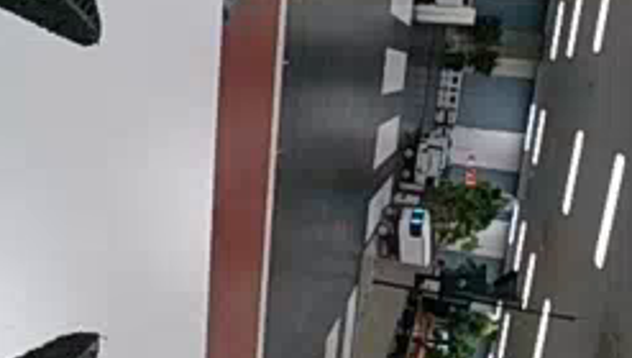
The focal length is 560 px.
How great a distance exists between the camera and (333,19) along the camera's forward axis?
430.3cm

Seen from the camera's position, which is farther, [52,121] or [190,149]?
[190,149]

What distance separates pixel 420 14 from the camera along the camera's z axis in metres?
8.86

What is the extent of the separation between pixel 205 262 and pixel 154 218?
12.5 cm

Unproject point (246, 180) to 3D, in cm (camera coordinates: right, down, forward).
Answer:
(-39.0, 0.8, 314.0)

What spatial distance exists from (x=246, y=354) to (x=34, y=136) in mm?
3296

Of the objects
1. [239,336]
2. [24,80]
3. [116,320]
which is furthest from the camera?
[239,336]

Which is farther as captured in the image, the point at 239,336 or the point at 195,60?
the point at 239,336

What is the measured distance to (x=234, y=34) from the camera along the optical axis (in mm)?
2754

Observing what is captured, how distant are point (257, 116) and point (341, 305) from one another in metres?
3.40

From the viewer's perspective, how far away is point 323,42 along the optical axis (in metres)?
4.13

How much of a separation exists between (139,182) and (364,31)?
17.006 feet

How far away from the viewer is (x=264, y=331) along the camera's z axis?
3.69m

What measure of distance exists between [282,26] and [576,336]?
564.5 centimetres

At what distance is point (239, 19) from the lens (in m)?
2.77

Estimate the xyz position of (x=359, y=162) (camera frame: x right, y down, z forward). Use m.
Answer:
(0.465, -0.177, 5.950)

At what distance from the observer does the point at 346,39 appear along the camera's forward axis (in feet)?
15.74

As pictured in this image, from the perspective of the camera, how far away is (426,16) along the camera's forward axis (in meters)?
8.87

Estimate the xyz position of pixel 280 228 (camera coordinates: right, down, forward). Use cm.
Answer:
(-24.2, 33.8, 374.6)

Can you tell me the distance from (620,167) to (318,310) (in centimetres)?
357.6

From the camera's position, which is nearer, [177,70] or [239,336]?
[177,70]

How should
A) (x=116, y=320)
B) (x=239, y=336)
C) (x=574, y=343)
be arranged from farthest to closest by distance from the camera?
(x=574, y=343) → (x=239, y=336) → (x=116, y=320)

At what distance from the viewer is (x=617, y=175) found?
19.186 feet
